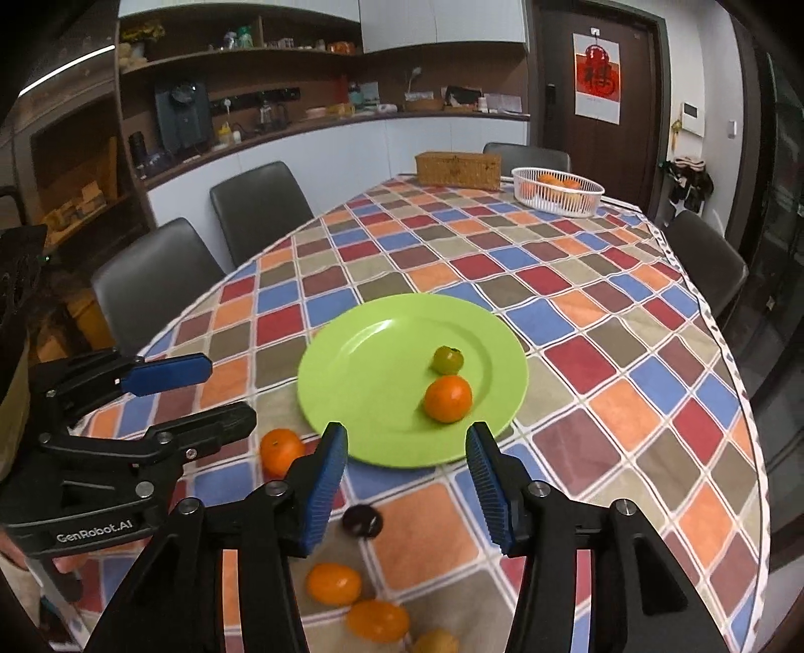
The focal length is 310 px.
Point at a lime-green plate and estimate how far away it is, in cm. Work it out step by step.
Location: (367, 375)
Opposite edges: (298, 380), (527, 380)
Size in pixels = 527 - 298 = 229 px
True size ~ 21.3 cm
Distance = focal length * true size / size in pixels = 310 * 21.3 / 229 = 28.8 cm
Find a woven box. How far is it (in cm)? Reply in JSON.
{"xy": [436, 169], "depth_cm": 81.2}
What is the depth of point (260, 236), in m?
0.96
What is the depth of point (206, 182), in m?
0.79
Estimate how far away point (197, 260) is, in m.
0.72
